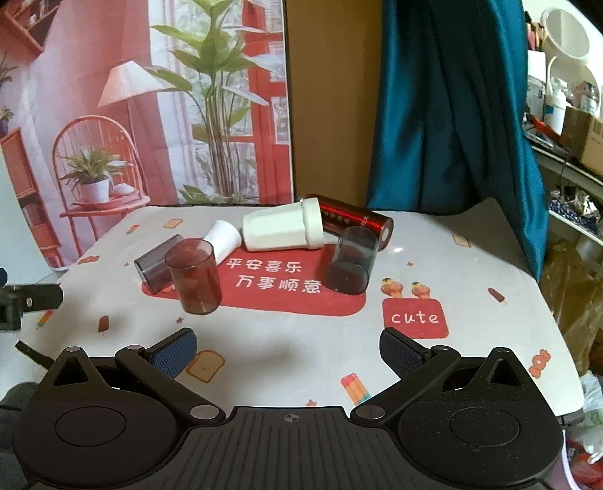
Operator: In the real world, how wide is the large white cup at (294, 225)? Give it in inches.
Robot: Best guess: 2.9in.
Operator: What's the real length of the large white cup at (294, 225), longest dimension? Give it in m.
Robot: It measures roughly 0.133m.
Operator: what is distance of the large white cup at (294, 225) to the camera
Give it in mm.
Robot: 458mm, roughly.
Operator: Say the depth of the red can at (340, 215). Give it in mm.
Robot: About 501mm from the camera.
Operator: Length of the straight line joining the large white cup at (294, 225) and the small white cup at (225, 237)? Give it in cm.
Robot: Somewhere around 11.8cm.
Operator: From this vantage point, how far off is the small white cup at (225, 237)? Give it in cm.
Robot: 46.8cm from the camera.
